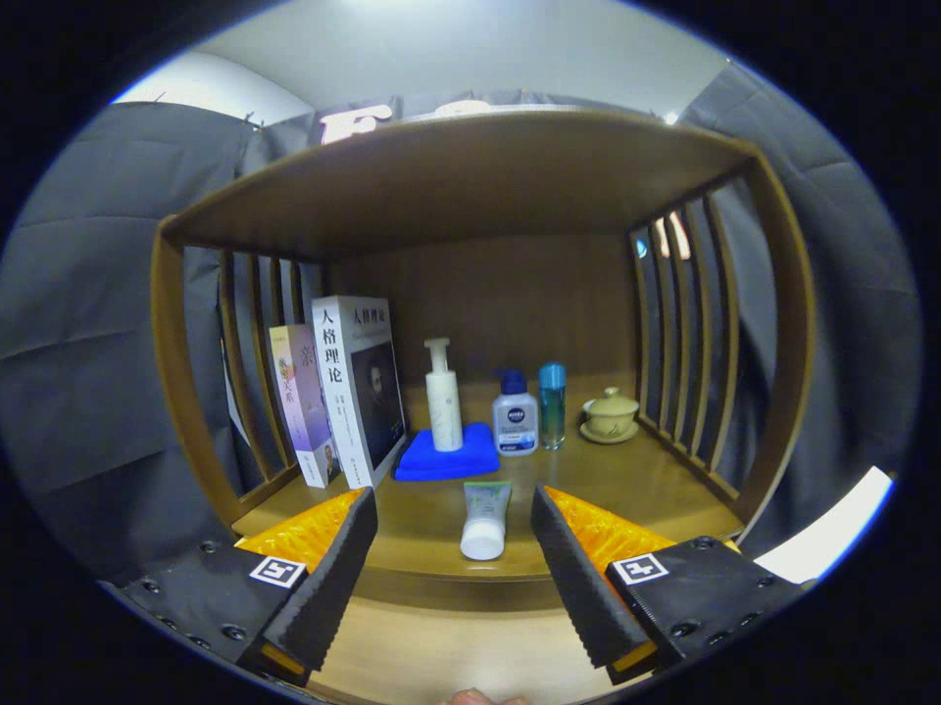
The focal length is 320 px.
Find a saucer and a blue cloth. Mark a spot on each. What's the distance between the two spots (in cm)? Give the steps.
Saucer: at (631, 432), depth: about 41.3 cm
Blue cloth: at (470, 461), depth: about 38.9 cm
Offset across the image: about 23.9 cm
Depth offset = 41.3 - 38.9 = 2.4 cm
Total distance = sqrt(offset across the image^2 + depth offset^2) = sqrt(23.9^2 + 2.4^2) = 24.0 cm
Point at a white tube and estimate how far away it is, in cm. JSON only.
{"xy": [487, 495], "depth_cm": 28.5}
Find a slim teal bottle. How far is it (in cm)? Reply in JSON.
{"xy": [553, 370], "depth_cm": 40.8}
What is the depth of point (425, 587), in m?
0.207
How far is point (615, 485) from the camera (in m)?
0.317
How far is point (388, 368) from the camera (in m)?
0.456
